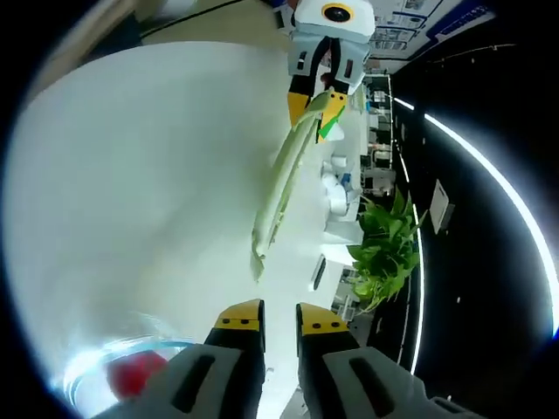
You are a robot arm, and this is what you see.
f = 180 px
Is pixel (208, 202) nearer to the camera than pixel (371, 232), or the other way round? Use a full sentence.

Pixel (371, 232) and pixel (208, 202) differ in depth, and the closer of them is pixel (208, 202).

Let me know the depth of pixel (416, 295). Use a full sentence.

Seen from the camera, pixel (416, 295) lies at a depth of 351.5 centimeters.

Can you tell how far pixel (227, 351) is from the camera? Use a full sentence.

Pixel (227, 351) sits 5.5 centimeters from the camera.

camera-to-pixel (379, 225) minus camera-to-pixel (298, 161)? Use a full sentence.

The front-to-back separation from pixel (298, 161) back to pixel (379, 225) is 30.4 centimeters.

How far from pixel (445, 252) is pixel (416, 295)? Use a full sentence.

The distance separating pixel (416, 295) and pixel (445, 252) is roughly 154.4 centimeters.

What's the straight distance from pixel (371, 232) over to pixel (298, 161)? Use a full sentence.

Measured in 3D, the distance from pixel (371, 232) to pixel (298, 161) is 40.9 centimeters.

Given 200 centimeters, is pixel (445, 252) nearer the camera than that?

no

